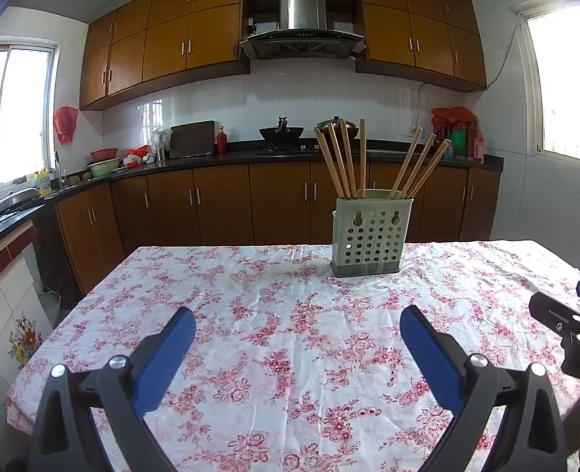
I want to know how far the spot at column 427, row 128 is from the camera. (Unit: cm) A rough figure will do. Answer: 182 centimeters
I want to know how far the spot at column 309, row 242 is from the camera. (Unit: cm) A rough figure will do. Answer: 164 centimeters
I want to know how far the spot at column 266, row 42 is from the camera. (Unit: cm) A rough figure will do. Answer: 131 centimeters
I want to know how far the spot at column 317, row 98 is from the camera. (Unit: cm) A rough figure will do. Answer: 179 centimeters
I want to know how far the spot at column 465, row 221 is from the camera. (Unit: cm) A rough figure will do. Answer: 154 centimeters
I want to know how far the spot at column 287, row 51 is from the camera. (Unit: cm) A rough figure will do. Answer: 152 centimeters
